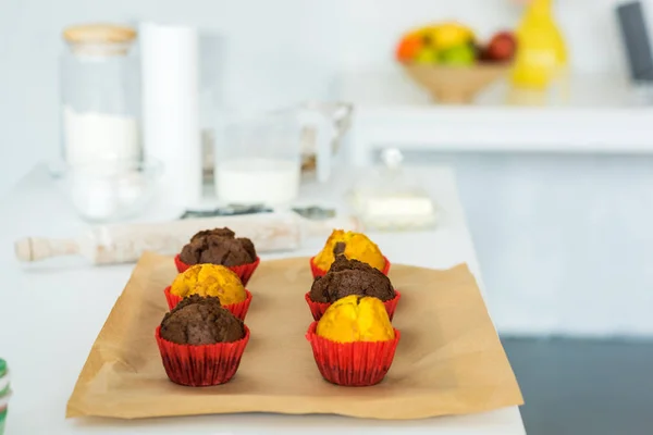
Before I go further, how long is the fruit bowl located at 455,60? Answer in feet. Reply in plain English. Answer: The longest measurement of the fruit bowl located at 455,60 is around 0.7 ft.
From where this photo was taken, how far away is the fruit bowl located at 455,60? Answer in feet. Reply in plain English. Answer: The fruit bowl located at 455,60 appears at a camera distance of 10.2 ft.
